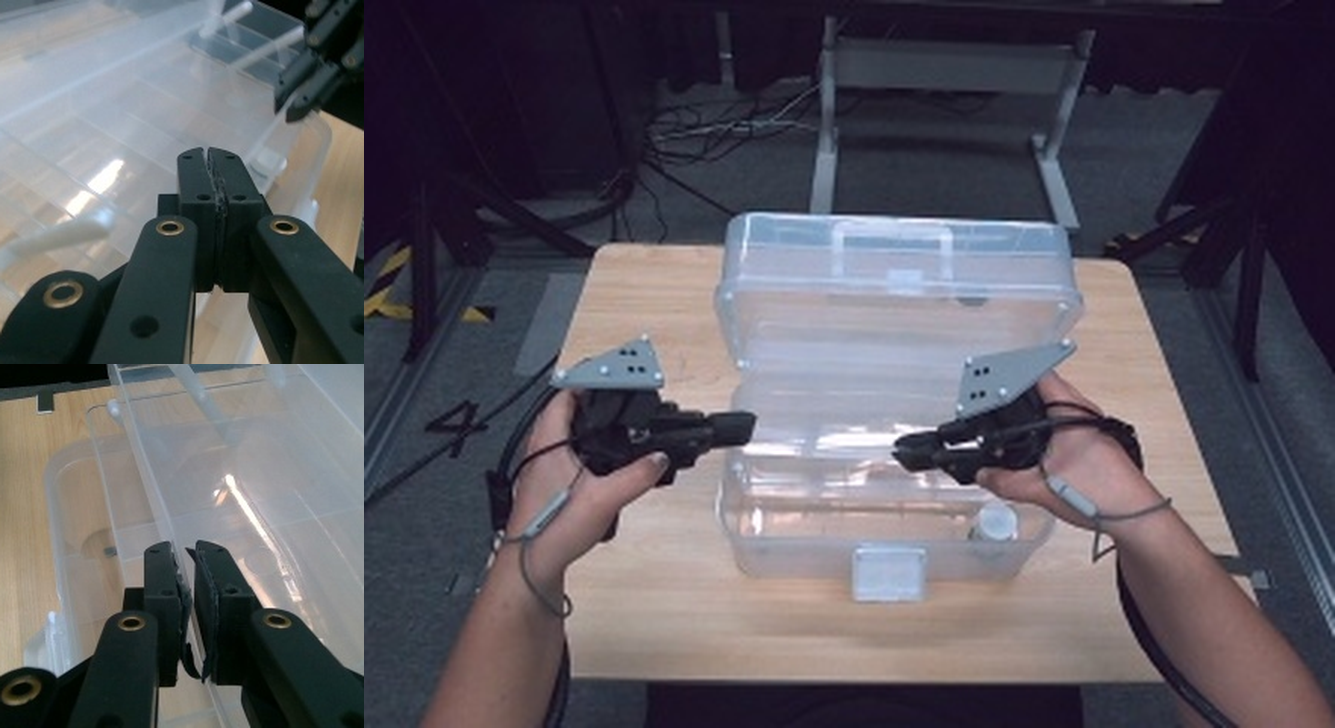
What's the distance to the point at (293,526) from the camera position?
10.0 inches
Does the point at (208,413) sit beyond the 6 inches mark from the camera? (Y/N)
Y
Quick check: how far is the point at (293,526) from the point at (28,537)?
9.5 inches
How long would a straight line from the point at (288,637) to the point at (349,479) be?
9.1 inches
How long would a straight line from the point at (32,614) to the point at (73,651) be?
5.1 inches
